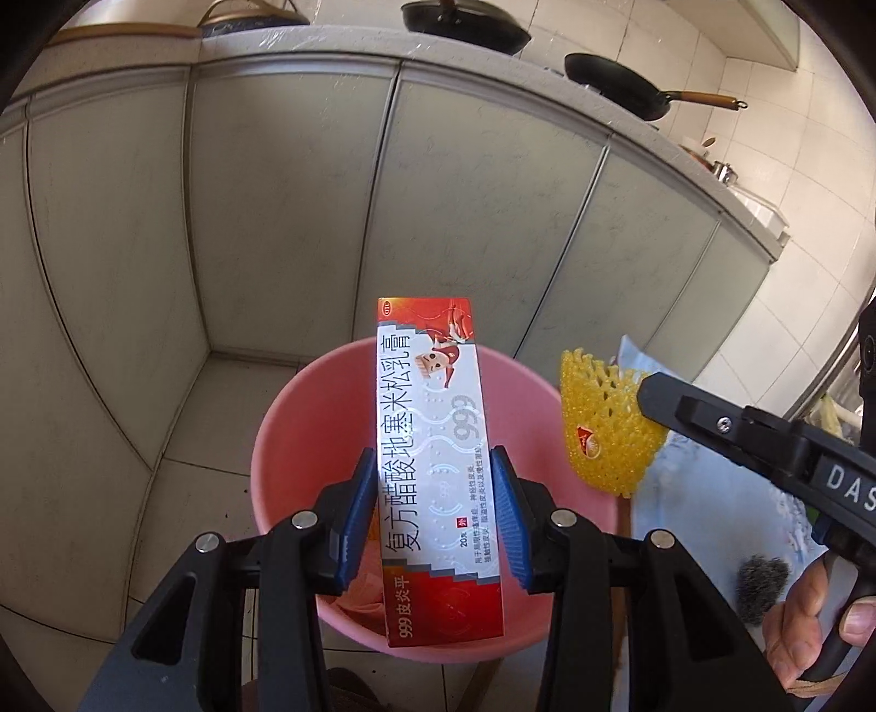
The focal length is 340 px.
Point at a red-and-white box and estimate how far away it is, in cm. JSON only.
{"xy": [439, 545], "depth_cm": 10.0}
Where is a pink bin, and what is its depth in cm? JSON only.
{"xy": [317, 426], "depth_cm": 22.3}
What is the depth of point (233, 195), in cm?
48.1
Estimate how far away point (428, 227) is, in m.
0.582
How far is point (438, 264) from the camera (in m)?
0.640
